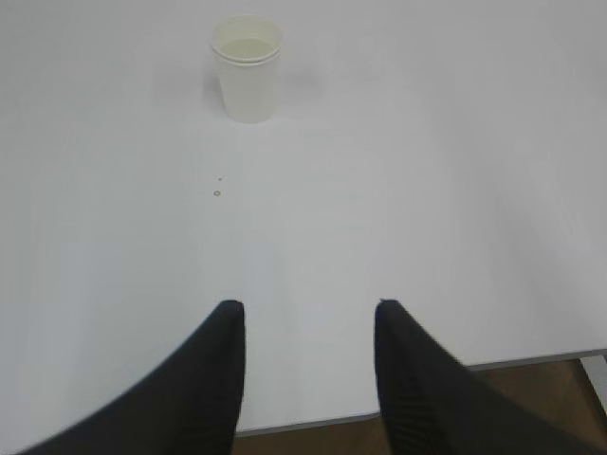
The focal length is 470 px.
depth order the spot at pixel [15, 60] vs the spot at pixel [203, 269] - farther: the spot at pixel [15, 60]
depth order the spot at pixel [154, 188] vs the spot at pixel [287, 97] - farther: the spot at pixel [287, 97]
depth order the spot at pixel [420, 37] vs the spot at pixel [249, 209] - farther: the spot at pixel [420, 37]
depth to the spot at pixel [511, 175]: 0.476 meters
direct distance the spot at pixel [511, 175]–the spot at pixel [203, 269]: 0.318 meters
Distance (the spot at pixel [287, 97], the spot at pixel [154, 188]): 0.186 meters
